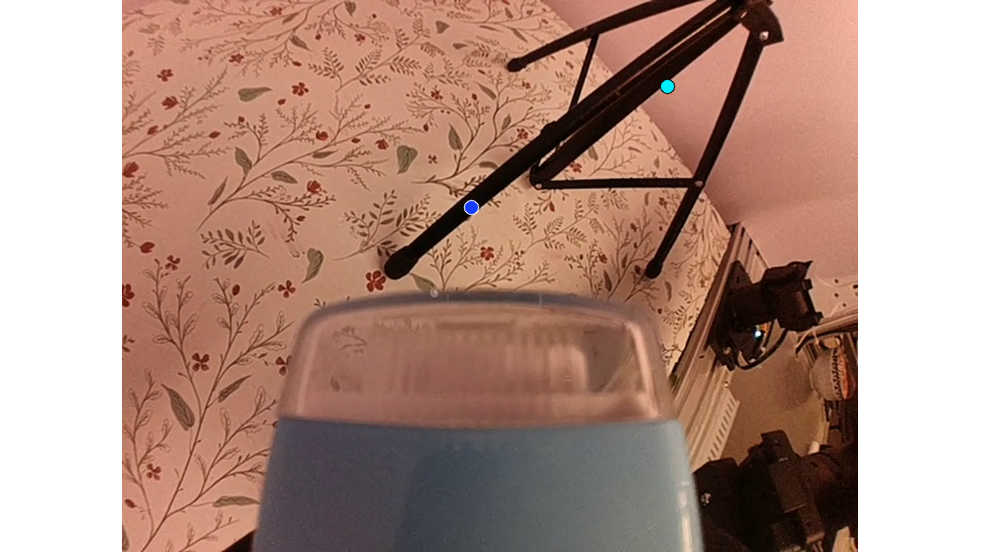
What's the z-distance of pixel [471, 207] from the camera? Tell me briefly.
Maybe 25.8 centimeters.
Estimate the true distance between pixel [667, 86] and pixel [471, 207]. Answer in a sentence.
I'd say 52.8 centimeters.
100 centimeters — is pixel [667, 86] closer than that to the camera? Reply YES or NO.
YES
